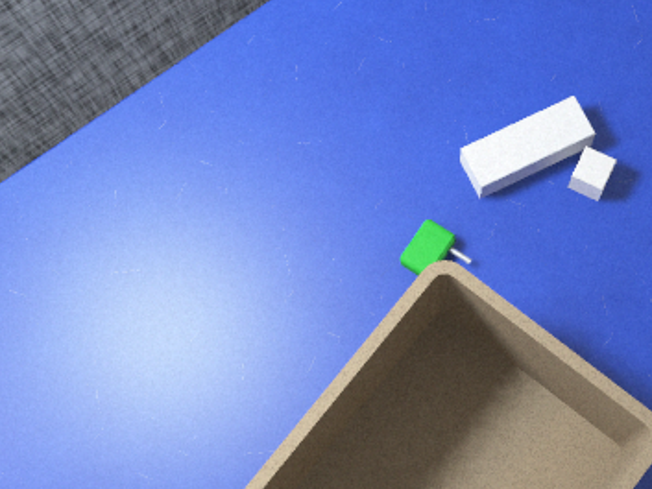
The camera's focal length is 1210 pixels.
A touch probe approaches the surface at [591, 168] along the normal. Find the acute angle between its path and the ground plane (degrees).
90 degrees.
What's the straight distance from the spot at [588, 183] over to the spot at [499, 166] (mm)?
66 millimetres.
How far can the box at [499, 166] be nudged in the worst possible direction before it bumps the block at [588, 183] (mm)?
6 millimetres.
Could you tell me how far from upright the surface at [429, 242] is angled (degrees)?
90 degrees.
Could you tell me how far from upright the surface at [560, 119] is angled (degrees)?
90 degrees.
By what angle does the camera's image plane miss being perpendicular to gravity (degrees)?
16 degrees.
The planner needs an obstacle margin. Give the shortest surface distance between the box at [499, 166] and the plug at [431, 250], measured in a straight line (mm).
37 millimetres.
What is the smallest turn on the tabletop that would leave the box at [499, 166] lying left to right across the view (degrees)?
25 degrees.
